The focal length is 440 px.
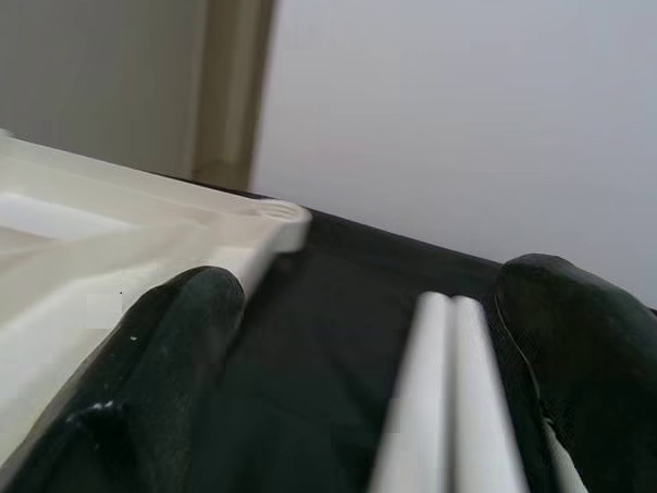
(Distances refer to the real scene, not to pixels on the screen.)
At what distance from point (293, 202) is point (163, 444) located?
1.307ft

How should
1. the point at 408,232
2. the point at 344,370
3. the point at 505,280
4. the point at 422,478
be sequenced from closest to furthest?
the point at 505,280 → the point at 422,478 → the point at 344,370 → the point at 408,232

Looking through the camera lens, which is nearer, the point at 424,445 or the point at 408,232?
the point at 424,445

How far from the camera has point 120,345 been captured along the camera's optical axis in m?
0.06

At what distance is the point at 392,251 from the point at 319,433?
0.795 feet

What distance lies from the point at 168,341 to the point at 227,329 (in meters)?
0.03

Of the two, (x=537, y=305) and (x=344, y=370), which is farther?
(x=344, y=370)

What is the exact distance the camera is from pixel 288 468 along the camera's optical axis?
221mm

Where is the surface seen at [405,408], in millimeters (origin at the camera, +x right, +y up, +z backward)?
(47, -99, -271)

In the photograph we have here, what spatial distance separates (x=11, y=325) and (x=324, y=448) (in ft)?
0.64

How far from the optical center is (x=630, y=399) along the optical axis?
0.06m

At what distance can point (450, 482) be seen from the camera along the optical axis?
0.751 ft

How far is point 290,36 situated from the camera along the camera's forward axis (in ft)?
1.42

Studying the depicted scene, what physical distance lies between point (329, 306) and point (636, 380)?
33.6 centimetres

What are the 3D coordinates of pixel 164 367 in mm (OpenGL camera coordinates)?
(-24, -17, -64)

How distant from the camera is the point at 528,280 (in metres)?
0.09

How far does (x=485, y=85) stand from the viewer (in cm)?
40.9

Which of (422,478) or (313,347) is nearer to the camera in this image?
(422,478)

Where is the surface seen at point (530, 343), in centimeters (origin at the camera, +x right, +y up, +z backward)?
(4.0, -1.9, -8.7)

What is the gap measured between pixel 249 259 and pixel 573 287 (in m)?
0.32

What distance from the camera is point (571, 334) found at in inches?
2.89

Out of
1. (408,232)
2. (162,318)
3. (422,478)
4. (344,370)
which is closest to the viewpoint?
(162,318)

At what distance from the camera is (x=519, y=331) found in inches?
3.63
